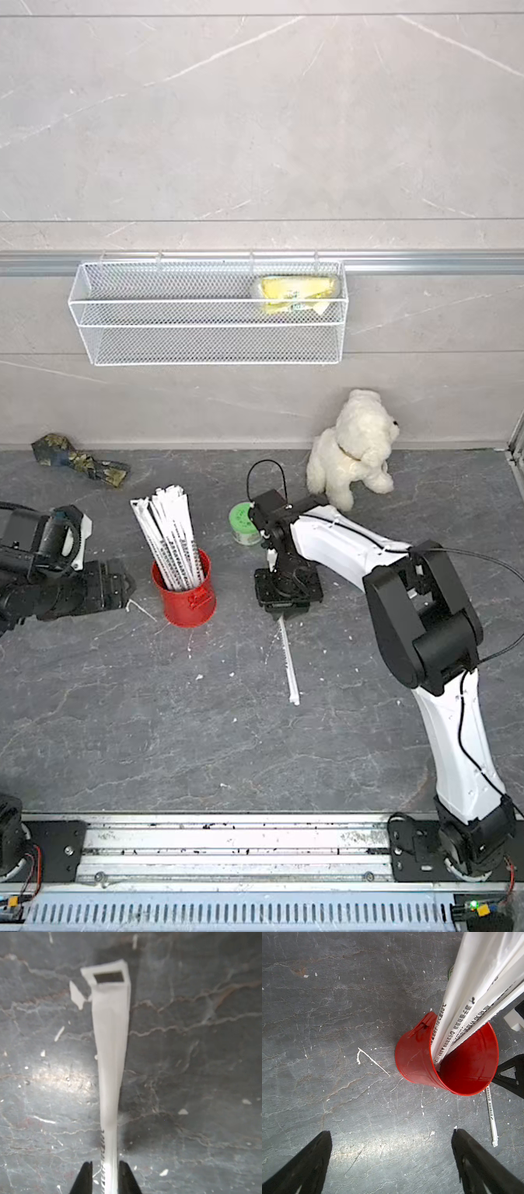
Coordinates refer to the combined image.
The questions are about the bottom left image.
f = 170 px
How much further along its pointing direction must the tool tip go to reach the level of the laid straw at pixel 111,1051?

approx. 0.007 meters

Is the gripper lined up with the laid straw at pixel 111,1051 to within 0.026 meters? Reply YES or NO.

NO

